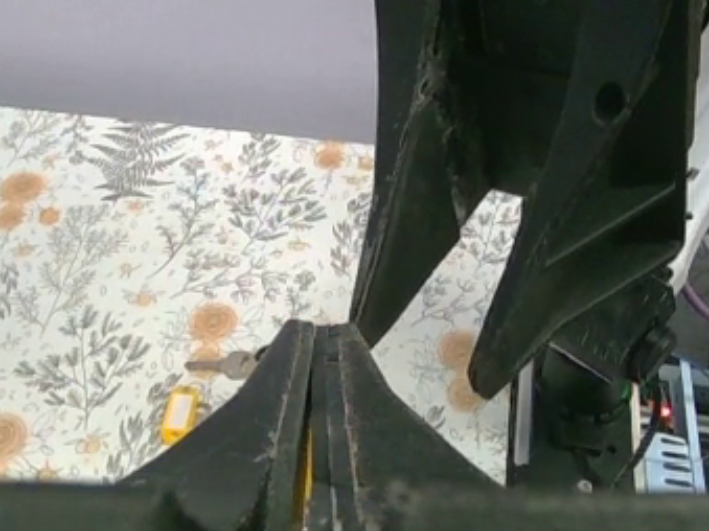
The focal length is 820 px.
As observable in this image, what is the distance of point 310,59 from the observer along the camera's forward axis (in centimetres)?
82.1

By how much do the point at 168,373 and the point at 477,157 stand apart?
0.438 m

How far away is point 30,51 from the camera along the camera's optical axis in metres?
0.871

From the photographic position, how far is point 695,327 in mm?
664

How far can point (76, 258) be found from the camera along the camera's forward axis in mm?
716

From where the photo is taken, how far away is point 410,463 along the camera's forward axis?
8.3cm

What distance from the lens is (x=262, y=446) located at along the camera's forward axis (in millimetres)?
88

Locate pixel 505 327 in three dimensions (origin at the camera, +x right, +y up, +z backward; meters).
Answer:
(0.037, -0.015, -0.203)

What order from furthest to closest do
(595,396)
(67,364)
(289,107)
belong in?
(289,107) → (67,364) → (595,396)

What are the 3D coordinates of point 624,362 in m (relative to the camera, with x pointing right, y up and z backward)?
(0.164, -0.059, -0.503)

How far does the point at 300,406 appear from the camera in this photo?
10.3cm

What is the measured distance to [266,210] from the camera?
29.71 inches

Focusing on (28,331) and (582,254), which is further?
(28,331)

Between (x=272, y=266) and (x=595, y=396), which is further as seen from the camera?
(x=272, y=266)

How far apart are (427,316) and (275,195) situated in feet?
0.650

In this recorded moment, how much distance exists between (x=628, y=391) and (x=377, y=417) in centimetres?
53.4

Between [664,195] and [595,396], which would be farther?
[595,396]

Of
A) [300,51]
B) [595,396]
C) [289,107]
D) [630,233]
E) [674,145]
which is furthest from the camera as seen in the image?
[289,107]

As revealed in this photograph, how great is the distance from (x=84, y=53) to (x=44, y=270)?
283 mm

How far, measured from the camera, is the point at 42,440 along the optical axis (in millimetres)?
593

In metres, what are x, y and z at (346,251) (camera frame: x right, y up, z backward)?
(-0.008, 0.012, -0.719)

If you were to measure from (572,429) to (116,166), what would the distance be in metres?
0.494

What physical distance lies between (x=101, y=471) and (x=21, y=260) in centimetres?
23.5
